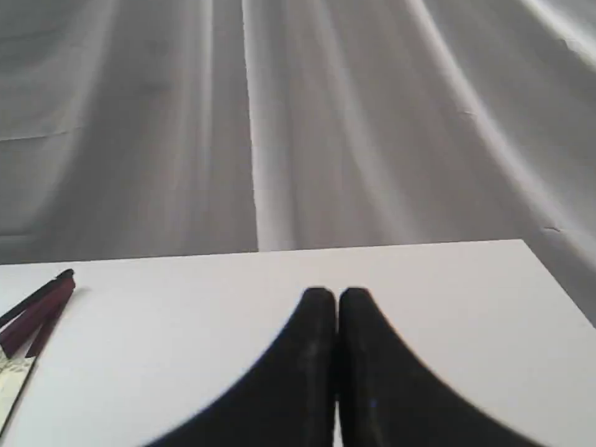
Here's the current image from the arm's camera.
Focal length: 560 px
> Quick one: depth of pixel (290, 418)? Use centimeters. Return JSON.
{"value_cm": 6.8}
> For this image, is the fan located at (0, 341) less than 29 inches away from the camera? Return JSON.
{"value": true}
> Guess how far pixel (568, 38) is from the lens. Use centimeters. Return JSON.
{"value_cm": 127.9}
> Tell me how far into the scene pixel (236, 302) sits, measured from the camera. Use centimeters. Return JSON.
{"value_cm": 60.7}
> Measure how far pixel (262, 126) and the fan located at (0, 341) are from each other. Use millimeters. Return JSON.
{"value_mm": 933}
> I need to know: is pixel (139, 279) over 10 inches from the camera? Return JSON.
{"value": true}
